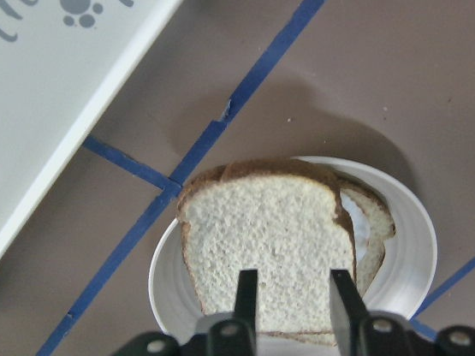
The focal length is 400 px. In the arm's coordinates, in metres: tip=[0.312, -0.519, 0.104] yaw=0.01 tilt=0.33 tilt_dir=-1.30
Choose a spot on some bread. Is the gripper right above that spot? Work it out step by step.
Bread: pixel (269, 215)
Going straight down, the gripper lands at: (275, 210)
Offset right in the image ≈ -0.004 m
Offset up in the image ≈ -0.004 m
Image right, in the arm's axes = (cos(yaw), sin(yaw)) = (cos(0.01), sin(0.01)) = (1.000, 0.010)
Image up, in the arm's axes = (-sin(yaw), cos(yaw)) = (-0.010, 1.000)
Move = offset right · image right + offset up · image up = -0.004 · (1.000, 0.010) + (-0.004) · (-0.010, 1.000) = (-0.004, -0.004) m
Goal = tip + move = (0.312, -0.519) + (-0.004, -0.004) = (0.308, -0.523) m
Distance to move = √((-0.004)² + (-0.004)²) = 0.006 m
Lined up (within 0.02 m)? 0.006 < 0.02, so yes
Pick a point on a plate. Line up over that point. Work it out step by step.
Plate: pixel (398, 289)
Going straight down, the gripper lands at: (275, 210)
Offset right in the image ≈ 0.097 m
Offset up in the image ≈ -0.106 m
Image right, in the arm's axes = (cos(yaw), sin(yaw)) = (cos(0.01), sin(0.01)) = (1.000, 0.010)
Image up, in the arm's axes = (-sin(yaw), cos(yaw)) = (-0.010, 1.000)
Move = offset right · image right + offset up · image up = 0.097 · (1.000, 0.010) + (-0.106) · (-0.010, 1.000) = (0.098, -0.105) m
Goal = tip + move = (0.312, -0.519) + (0.098, -0.105) = (0.410, -0.624) m
Distance to move = √(0.098² + (-0.105)²) = 0.144 m
Lined up before the move (within 0.02 m)? 0.144 ≥ 0.02, so no
